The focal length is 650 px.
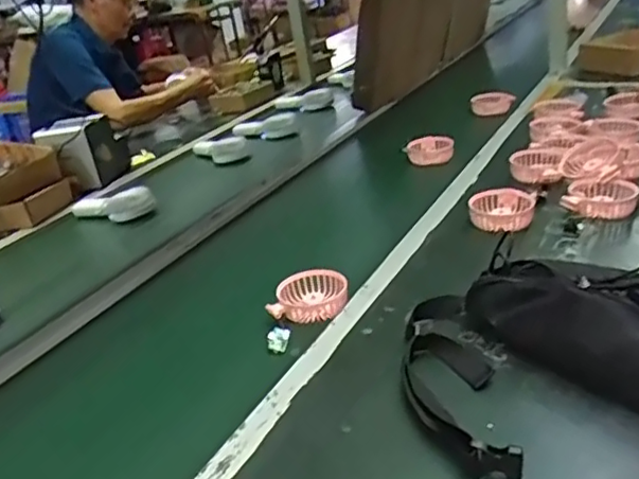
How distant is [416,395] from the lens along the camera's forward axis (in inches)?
23.74

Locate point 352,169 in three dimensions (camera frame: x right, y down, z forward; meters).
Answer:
(0.074, -0.160, 1.475)

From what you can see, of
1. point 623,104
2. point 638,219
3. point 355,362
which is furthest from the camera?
point 623,104

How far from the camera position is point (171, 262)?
1019 millimetres

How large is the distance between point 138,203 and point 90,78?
0.718 meters

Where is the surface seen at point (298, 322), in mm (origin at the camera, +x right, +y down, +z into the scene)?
(-26, 102, 794)

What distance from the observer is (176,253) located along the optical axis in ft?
3.371

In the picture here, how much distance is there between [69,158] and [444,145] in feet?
2.537

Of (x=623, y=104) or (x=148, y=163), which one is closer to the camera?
(x=623, y=104)

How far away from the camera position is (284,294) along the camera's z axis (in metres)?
0.817

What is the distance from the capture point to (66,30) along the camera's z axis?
5.838 ft

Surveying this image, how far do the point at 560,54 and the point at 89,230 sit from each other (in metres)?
1.204

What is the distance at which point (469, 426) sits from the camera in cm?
57.5

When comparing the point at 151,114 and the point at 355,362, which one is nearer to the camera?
the point at 355,362

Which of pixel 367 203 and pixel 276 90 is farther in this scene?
pixel 276 90

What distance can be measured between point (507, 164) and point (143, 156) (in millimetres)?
877

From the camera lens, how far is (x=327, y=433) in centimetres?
58.6

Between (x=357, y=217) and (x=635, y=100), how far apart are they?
0.607 metres

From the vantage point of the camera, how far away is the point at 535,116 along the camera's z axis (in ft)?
4.215

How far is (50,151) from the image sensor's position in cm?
133.4

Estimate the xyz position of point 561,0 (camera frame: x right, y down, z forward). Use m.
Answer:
(0.647, -0.640, 1.748)

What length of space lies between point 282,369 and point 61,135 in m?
0.866

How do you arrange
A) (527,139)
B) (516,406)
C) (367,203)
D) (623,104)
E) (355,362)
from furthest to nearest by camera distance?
(367,203) → (623,104) → (527,139) → (355,362) → (516,406)
